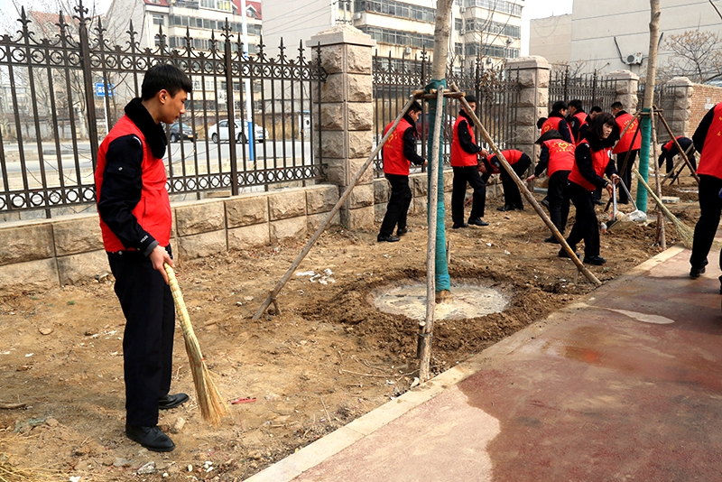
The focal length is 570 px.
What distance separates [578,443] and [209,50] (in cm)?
592

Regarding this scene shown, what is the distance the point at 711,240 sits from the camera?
19.8 feet

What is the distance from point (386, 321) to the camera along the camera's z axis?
4.87m

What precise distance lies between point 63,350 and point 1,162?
2.24m

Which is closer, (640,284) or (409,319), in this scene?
(409,319)

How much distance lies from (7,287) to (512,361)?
4.73 m

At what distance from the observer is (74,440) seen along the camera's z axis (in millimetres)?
3176

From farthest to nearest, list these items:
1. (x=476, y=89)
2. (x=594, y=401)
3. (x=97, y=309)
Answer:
(x=476, y=89)
(x=97, y=309)
(x=594, y=401)

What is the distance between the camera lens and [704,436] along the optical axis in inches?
124

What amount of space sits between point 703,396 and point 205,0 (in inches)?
2418

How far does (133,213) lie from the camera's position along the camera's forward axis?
2922 millimetres

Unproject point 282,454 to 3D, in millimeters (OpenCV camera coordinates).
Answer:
(-427, 1155, 3059)

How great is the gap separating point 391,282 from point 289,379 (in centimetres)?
245

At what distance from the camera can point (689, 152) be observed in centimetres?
1259

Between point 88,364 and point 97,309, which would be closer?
point 88,364

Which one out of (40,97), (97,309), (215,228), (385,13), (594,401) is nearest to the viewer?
(594,401)

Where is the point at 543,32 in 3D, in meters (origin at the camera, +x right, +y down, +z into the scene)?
(21.36, -24.31, 66.06)

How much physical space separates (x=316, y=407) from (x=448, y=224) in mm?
6487

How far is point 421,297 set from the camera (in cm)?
584

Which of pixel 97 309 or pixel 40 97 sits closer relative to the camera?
pixel 97 309

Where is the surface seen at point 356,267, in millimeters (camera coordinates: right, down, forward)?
(-60, 323, 6852)

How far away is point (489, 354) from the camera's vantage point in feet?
14.1

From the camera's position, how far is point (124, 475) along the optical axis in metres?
2.87
